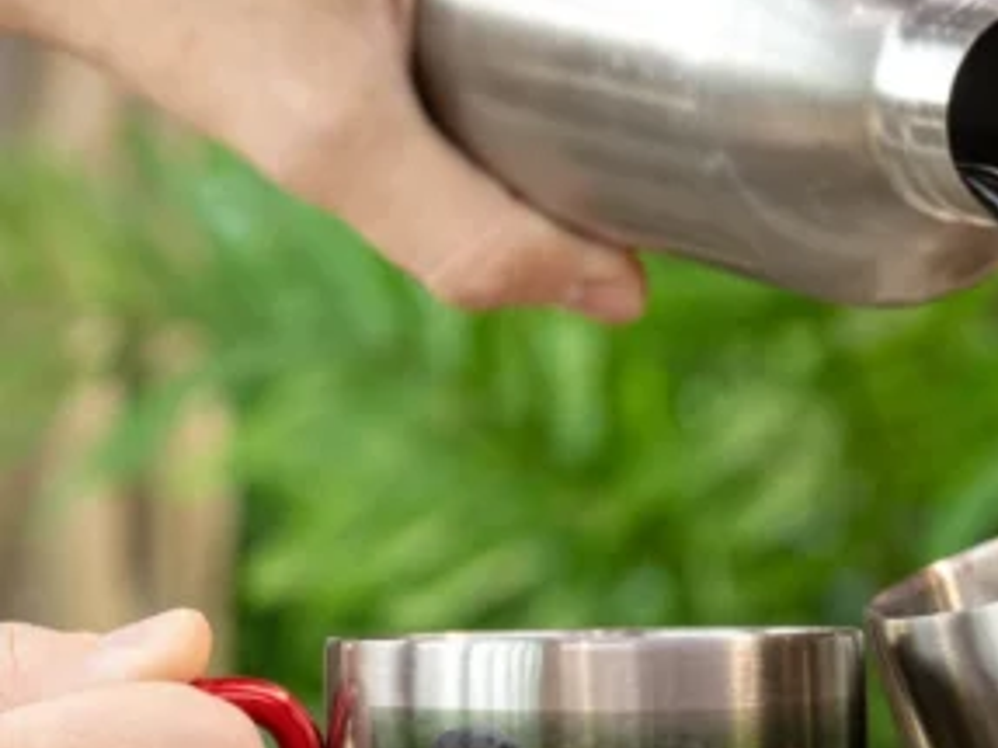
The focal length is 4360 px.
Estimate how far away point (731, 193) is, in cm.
68.9
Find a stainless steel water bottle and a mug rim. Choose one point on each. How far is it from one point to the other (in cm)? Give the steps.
Stainless steel water bottle: at (766, 46), depth: about 66.9 cm
Mug rim: at (599, 638), depth: about 63.8 cm
Gap in the image plane: about 9.4 cm
Depth gap = 66.9 - 63.8 = 3.1 cm
Total distance = sqrt(gap in the image plane^2 + depth gap^2) = sqrt(9.4^2 + 3.1^2) = 9.9 cm
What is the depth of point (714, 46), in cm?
67.6
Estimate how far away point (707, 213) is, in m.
0.700
